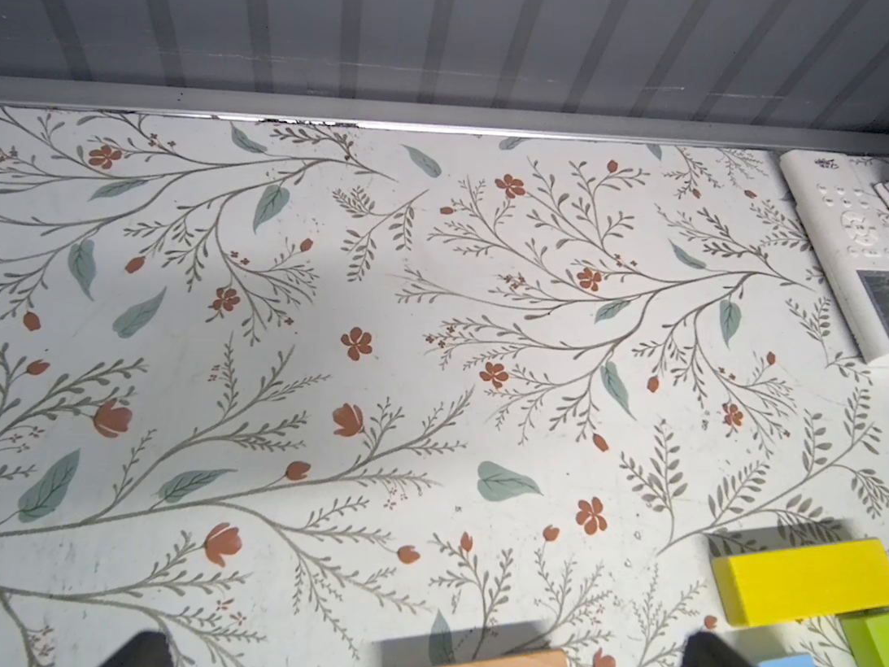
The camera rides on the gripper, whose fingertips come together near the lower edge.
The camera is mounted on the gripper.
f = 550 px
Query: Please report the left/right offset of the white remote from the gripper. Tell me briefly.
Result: 11.4 inches to the right or so.
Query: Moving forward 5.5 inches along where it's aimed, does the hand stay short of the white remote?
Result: yep
